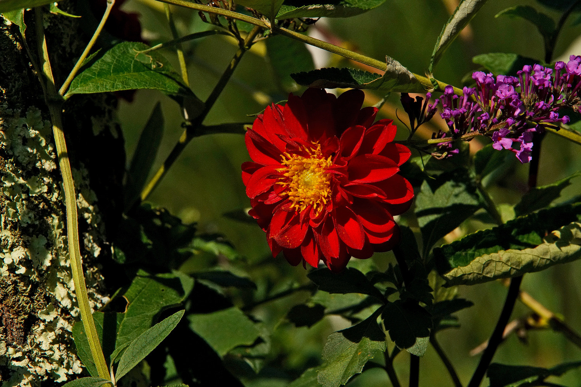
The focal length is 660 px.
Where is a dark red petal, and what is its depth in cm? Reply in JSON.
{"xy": [370, 168], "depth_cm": 32.6}
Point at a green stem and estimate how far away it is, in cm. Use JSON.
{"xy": [69, 204], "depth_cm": 34.3}
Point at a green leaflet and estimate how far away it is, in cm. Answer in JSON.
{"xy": [362, 78], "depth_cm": 32.6}
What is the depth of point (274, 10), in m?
0.324
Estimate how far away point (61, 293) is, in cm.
36.3
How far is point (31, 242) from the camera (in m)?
0.353
